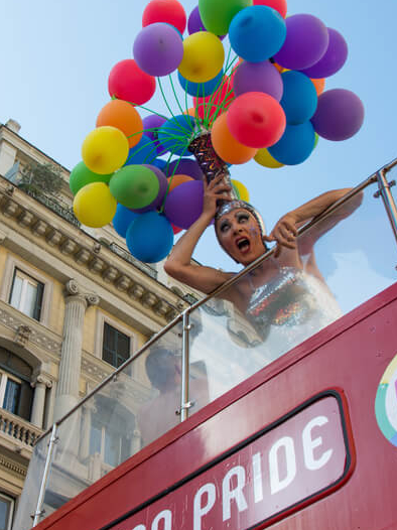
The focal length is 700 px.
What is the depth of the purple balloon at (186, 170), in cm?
672.7
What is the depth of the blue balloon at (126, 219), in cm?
661.3
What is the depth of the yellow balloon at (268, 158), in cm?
685.9
